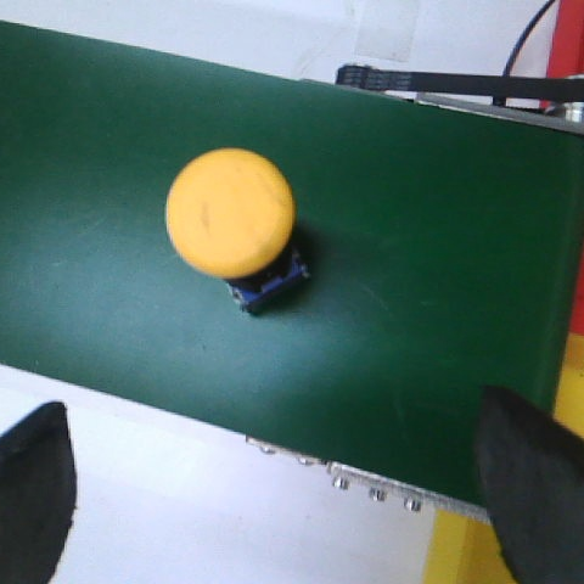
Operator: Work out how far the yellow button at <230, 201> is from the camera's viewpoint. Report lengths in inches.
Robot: 6.6 in.
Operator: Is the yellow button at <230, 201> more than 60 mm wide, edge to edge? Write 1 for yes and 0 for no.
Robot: 0
